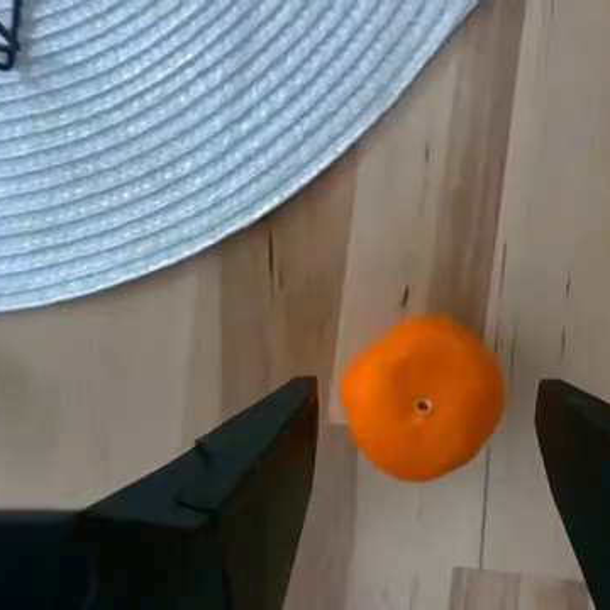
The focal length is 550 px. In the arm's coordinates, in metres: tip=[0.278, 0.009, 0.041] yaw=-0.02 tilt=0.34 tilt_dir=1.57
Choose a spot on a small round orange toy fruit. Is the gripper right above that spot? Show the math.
Small round orange toy fruit: pixel (424, 387)
Going straight down, the gripper lands at: (430, 386)
Error right in the image ≈ -0.002 m
Error up in the image ≈ 0.000 m
Image right, in the arm's axes = (cos(yaw), sin(yaw)) = (cos(-0.02), sin(-0.02)) = (1.000, -0.020)
Image up, in the arm's axes = (-sin(yaw), cos(yaw)) = (0.020, 1.000)
Move = error right * image right + error up * image up = -0.002 * (1.000, -0.020) + 0.000 * (0.020, 1.000) = (-0.002, 0.000) m
Target = tip + move = (0.278, 0.009) + (-0.002, 0.000) = (0.276, 0.009) m
Length of the move = sqrt((-0.002)^2 + 0.000^2) = 0.002 m
Lined up (within 0.02 m)? 0.002 < 0.02, so yes
